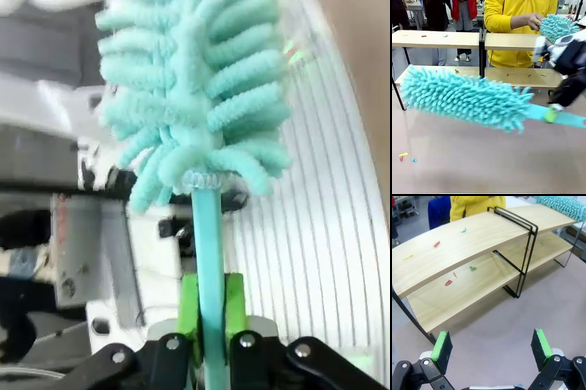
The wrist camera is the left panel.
The teal fluffy duster at column 187, row 75 sits 98 mm from the camera.
The camera depth at point column 187, row 315 is 113 mm.
From the camera's viewpoint, the closer of point column 354, row 136 and point column 2, row 223 is point column 354, row 136.
The direct distance between point column 2, row 223 and point column 378, row 241 works out to 1618 mm.
Looking through the camera, point column 216, row 156 is about 103 mm away.
In this image, the depth of point column 63, row 46 is roughly 3411 mm.
In camera coordinates, point column 265, row 66 has a depth of 96 mm.
